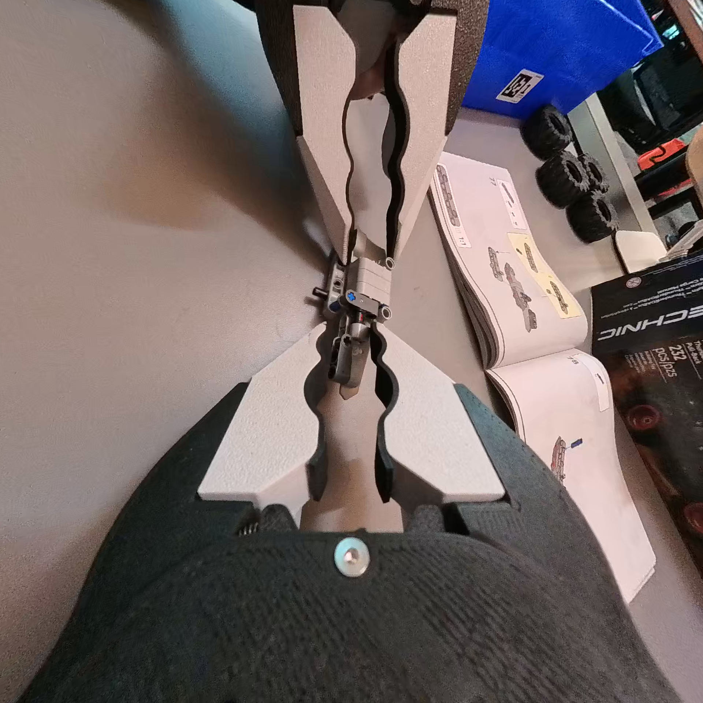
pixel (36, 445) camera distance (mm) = 106
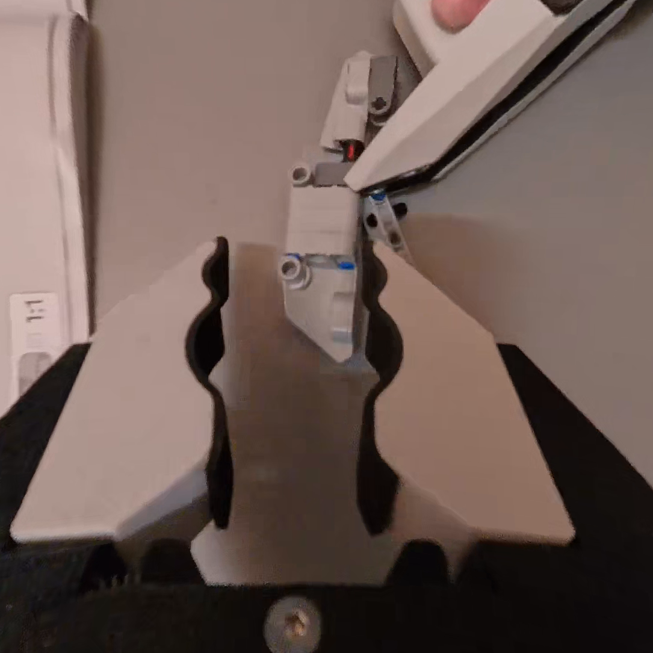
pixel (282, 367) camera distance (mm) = 172
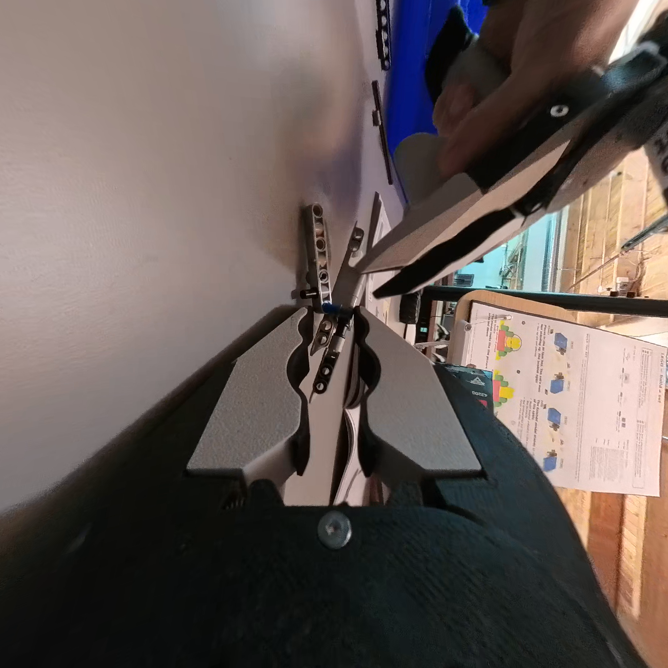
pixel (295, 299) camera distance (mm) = 147
